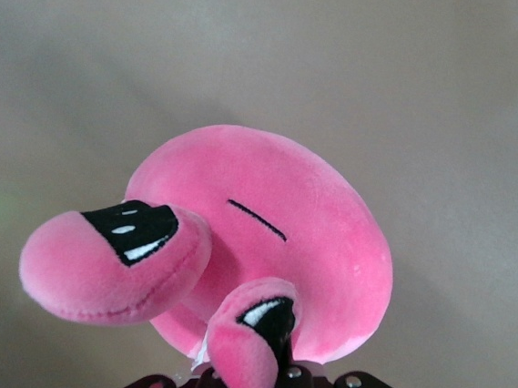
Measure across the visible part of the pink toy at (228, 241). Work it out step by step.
Physical span: about 12.0 cm
Edge pixels: (167, 340), (291, 141)
Span in pixels = sqrt((291 - 167)^2 + (340 - 141)^2) = 234 px
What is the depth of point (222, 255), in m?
0.153
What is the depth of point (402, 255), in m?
0.502
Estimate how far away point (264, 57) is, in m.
0.522
